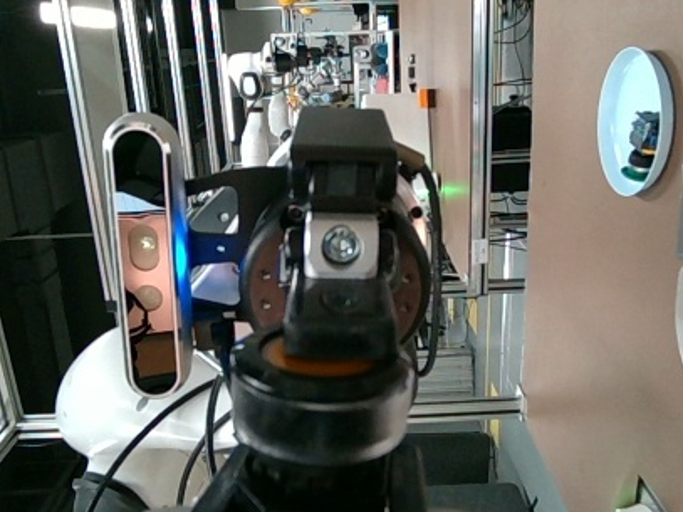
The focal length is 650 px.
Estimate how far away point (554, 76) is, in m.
1.157
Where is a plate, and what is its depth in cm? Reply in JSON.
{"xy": [636, 86], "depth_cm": 78.7}
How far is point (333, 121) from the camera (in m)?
0.195
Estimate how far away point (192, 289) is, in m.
0.303
